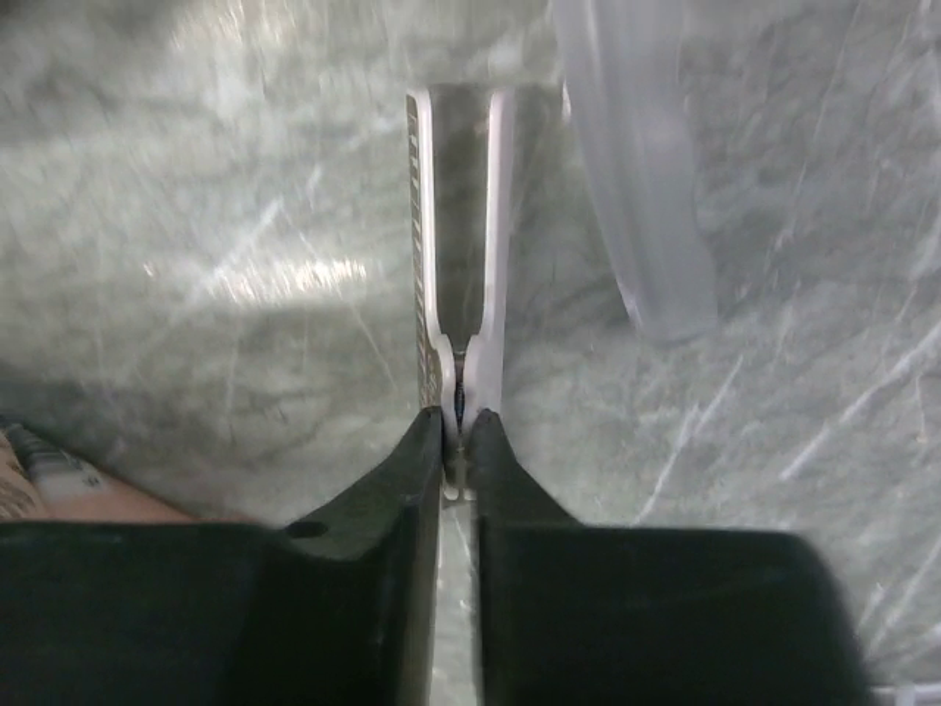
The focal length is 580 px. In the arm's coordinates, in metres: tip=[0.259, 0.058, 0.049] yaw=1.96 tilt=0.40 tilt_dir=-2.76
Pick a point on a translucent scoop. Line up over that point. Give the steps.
Translucent scoop: at (619, 47)
Going straight down, the gripper lands at: (465, 351)
Error right in the picture ~ 0.040 m
Error up in the picture ~ 0.086 m
Picture right, in the arm's axes = (cos(yaw), sin(yaw)) = (cos(1.96), sin(1.96)) = (-0.379, 0.925)
Picture up, in the arm's axes = (-sin(yaw), cos(yaw)) = (-0.925, -0.379)
Move = error right * picture right + error up * picture up = 0.040 * (-0.379, 0.925) + 0.086 * (-0.925, -0.379) = (-0.095, 0.004) m
Goal = tip + move = (0.259, 0.058) + (-0.095, 0.004) = (0.164, 0.062) m
Length of the move = sqrt((-0.095)**2 + 0.004**2) = 0.095 m
Lined up to begin with (within 0.02 m)? 0.095 >= 0.02, so no
